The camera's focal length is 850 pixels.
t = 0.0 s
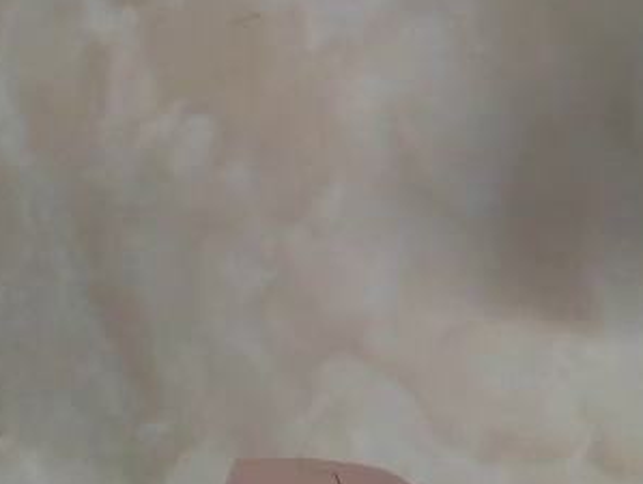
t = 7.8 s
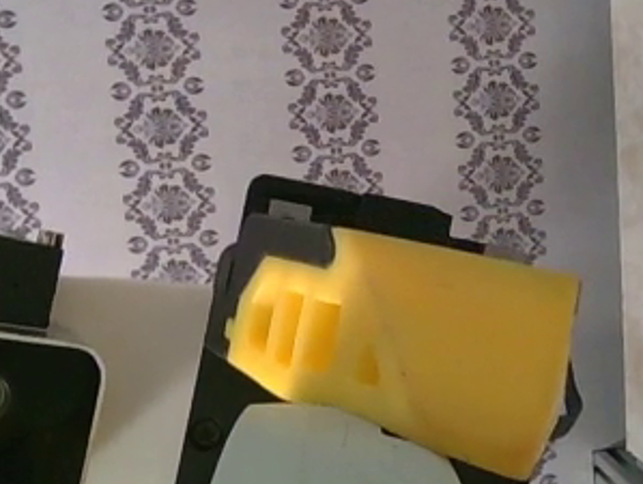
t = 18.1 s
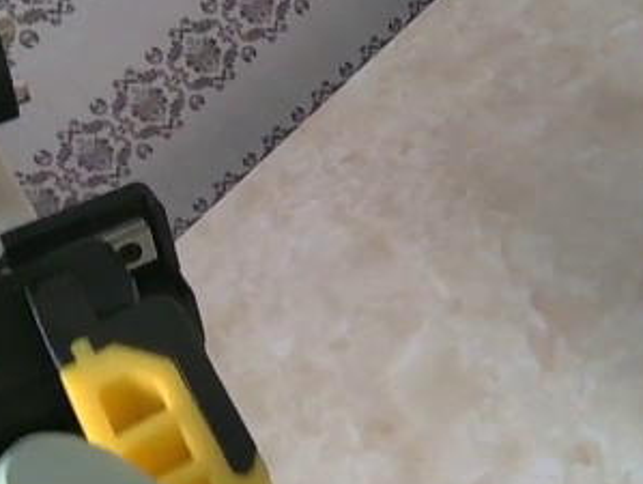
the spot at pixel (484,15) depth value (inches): 25.3
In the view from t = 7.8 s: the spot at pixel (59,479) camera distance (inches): 6.1
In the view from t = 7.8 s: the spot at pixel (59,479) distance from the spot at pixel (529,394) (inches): 3.7
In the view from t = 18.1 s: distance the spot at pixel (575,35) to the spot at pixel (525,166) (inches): 4.5
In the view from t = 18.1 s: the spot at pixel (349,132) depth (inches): 25.6
